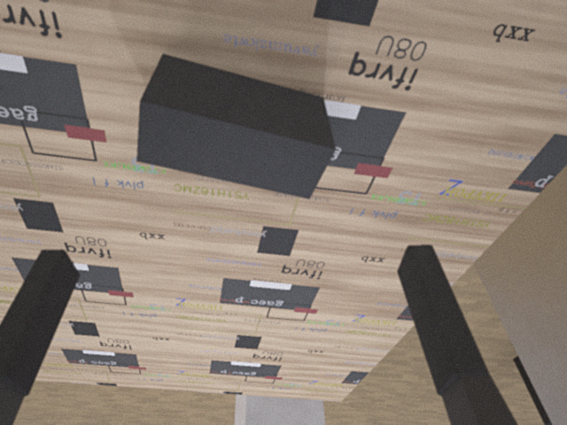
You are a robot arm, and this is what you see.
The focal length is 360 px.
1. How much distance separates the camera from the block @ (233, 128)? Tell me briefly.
14.2 cm or so.
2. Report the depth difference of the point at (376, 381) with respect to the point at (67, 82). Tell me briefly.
Around 224.4 cm deeper.
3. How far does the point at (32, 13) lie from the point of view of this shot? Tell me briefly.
Estimated at 14.8 cm.
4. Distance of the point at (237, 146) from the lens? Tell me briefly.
The depth is 14.8 cm.
